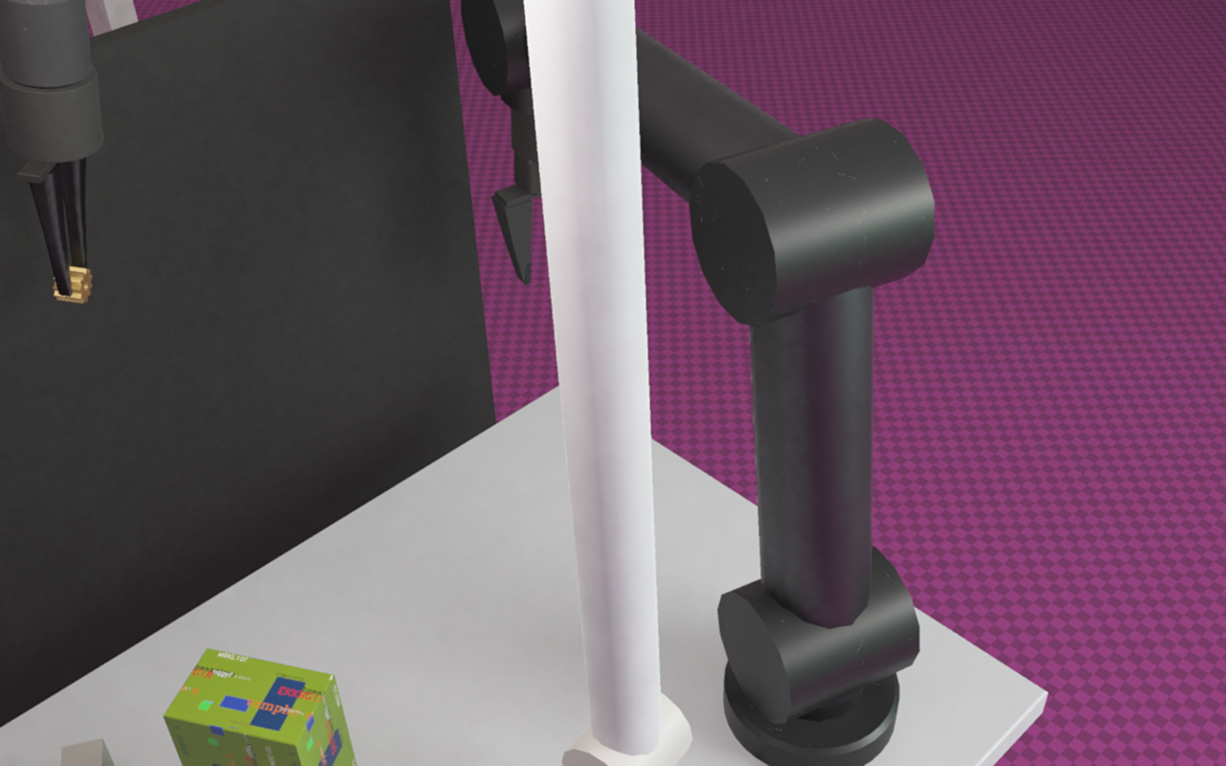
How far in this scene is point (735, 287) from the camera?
0.82m

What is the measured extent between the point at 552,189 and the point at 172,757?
26.31 inches

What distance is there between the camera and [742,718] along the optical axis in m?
1.02

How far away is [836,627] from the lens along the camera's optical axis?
95.4 cm

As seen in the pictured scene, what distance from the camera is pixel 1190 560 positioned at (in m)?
2.28

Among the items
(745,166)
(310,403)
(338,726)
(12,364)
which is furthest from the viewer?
(310,403)

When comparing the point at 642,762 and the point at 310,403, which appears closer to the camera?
the point at 642,762

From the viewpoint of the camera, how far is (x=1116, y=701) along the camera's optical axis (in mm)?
2053

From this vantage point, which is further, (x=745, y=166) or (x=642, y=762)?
(x=642, y=762)

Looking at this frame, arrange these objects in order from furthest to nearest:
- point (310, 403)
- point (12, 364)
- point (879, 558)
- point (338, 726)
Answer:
1. point (310, 403)
2. point (12, 364)
3. point (879, 558)
4. point (338, 726)

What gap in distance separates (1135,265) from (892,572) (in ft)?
7.46

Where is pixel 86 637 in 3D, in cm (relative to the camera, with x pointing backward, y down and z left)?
(-128.2, 24.8, 51.4)

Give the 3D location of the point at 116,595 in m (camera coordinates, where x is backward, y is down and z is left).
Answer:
(-1.285, 0.208, 0.486)

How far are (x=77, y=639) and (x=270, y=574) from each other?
23.5 cm

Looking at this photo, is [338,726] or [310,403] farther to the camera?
[310,403]

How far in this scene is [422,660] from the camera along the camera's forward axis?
3.654 feet

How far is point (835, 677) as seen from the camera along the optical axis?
95.8 centimetres

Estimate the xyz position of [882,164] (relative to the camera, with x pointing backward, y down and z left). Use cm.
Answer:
(-79.5, -13.2, -16.3)

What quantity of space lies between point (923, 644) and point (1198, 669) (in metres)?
1.22

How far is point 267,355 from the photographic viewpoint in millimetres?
1288

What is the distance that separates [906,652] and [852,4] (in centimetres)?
354.0

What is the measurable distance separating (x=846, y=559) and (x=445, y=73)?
652 millimetres

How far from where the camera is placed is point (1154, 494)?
2410 millimetres
